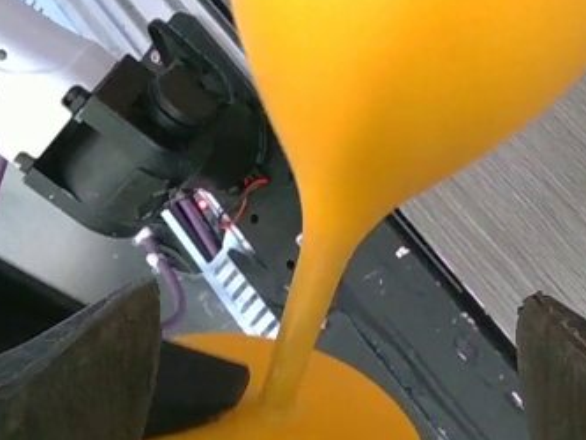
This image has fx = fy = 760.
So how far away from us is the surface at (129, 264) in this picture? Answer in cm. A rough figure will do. 57 centimetres
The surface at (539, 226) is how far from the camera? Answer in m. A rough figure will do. 0.41 metres
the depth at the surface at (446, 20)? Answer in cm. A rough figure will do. 11 centimetres
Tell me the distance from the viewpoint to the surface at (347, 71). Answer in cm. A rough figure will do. 12 centimetres
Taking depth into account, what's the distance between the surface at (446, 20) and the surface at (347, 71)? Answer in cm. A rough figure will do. 2 centimetres
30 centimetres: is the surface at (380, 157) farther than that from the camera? no
